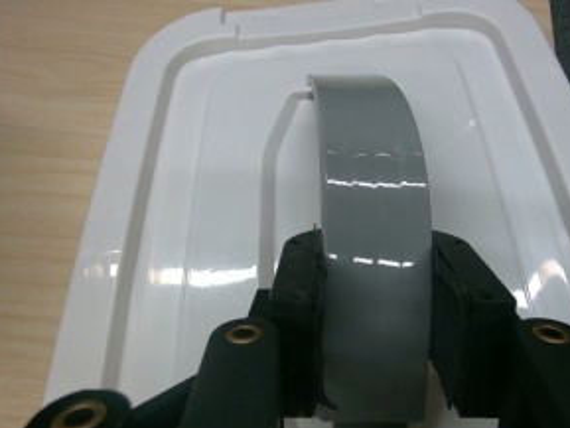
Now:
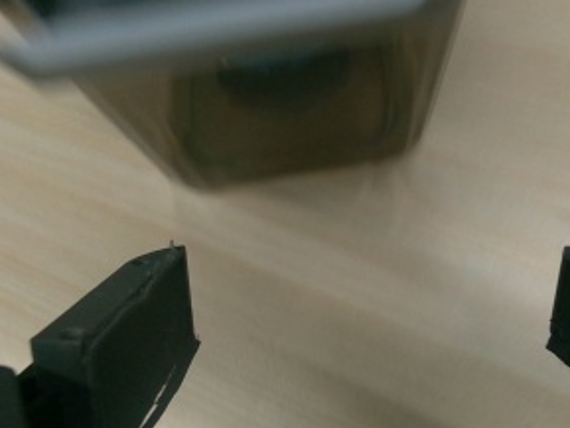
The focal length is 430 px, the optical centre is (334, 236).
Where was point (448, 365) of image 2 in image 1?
out of view
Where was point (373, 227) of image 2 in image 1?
out of view
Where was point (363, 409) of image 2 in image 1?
out of view
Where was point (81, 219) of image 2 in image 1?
out of view
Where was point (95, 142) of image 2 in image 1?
out of view
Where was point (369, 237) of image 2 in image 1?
out of view
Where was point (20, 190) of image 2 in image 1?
out of view
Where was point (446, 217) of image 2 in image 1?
out of view
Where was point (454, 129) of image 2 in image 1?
[20, 373]
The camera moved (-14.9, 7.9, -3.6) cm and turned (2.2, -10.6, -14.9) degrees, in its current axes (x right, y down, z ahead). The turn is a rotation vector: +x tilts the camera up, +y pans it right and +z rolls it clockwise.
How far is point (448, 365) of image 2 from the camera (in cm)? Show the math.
Same point in image 1: out of view, so can't triangulate
Estimated depth ~ 15.7 cm
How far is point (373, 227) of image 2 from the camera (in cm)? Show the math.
Same point in image 1: out of view, so can't triangulate
Estimated depth ~ 18.4 cm
